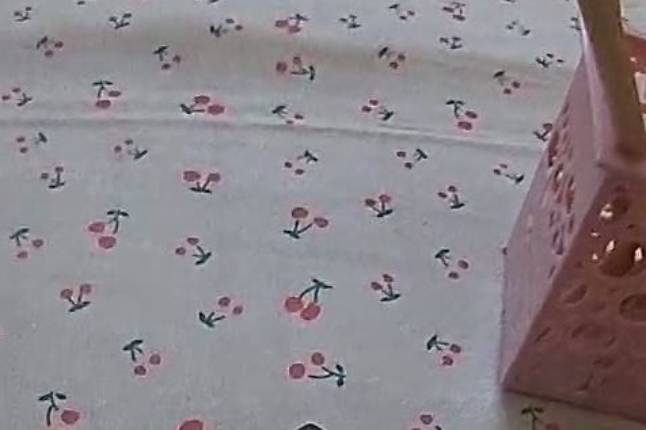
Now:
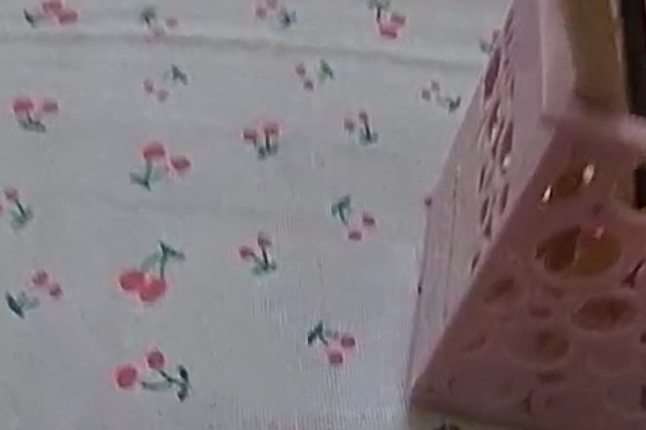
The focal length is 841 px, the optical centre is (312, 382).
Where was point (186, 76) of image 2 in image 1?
[316, 157]
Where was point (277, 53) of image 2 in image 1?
[382, 141]
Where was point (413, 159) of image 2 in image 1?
[491, 220]
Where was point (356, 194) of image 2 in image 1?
[452, 246]
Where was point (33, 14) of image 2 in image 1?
[187, 105]
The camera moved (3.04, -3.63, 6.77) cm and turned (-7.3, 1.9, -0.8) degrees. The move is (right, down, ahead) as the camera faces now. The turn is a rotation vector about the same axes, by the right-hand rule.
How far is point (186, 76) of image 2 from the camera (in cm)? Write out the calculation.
Same point in image 1: (316, 157)
Lens distortion: too large to triangulate
Depth by eye ≈ 24.0 cm
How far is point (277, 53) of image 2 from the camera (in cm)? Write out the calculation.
Same point in image 1: (382, 141)
Lens distortion: too large to triangulate
Depth by eye ≈ 25.1 cm
